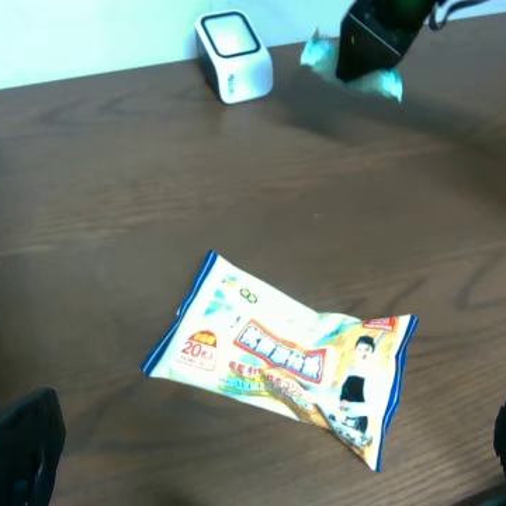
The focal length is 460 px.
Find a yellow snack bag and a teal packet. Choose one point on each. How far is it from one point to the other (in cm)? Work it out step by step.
Yellow snack bag: pixel (305, 363), depth ≈ 41.4 cm
Teal packet: pixel (380, 83), depth ≈ 47.1 cm
Offset in the image plane ≈ 28.7 cm
Depth offset = 47.1 − 41.4 = 5.7 cm
Total distance = √(offset in the image plane² + depth offset²) = √(28.7² + 5.7²) = 29.3 cm
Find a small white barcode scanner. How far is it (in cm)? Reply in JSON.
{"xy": [234, 54], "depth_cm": 65.0}
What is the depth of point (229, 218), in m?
0.540
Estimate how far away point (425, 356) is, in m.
0.445
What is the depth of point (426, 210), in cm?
57.0
